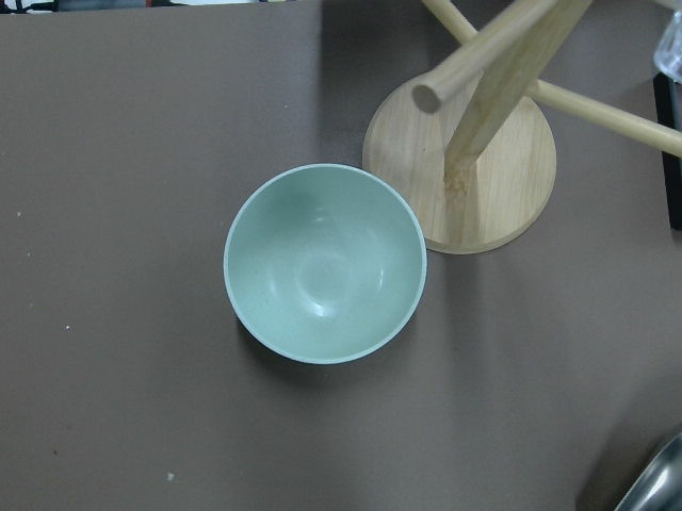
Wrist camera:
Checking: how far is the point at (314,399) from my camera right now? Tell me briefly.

About 14.5in from the camera.

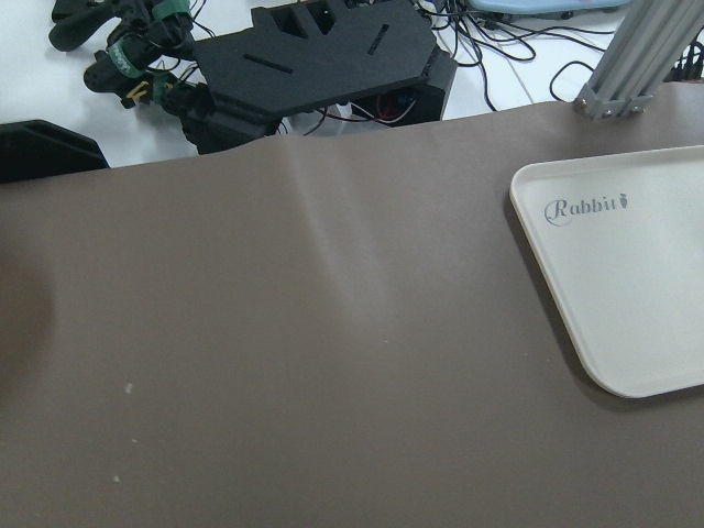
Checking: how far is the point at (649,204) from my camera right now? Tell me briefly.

About 18.8in from the camera.

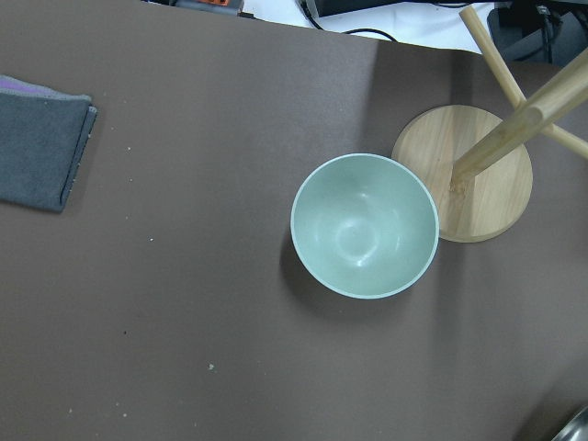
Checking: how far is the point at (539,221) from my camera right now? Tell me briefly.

About 17.7in from the camera.

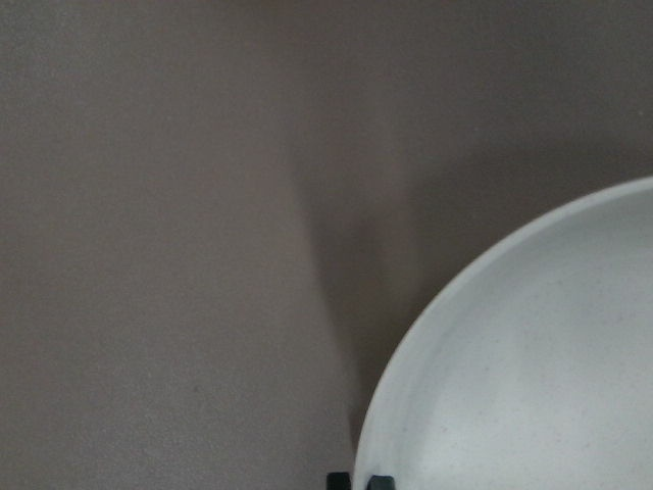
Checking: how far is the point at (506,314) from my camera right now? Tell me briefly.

About 6.1in from the camera.

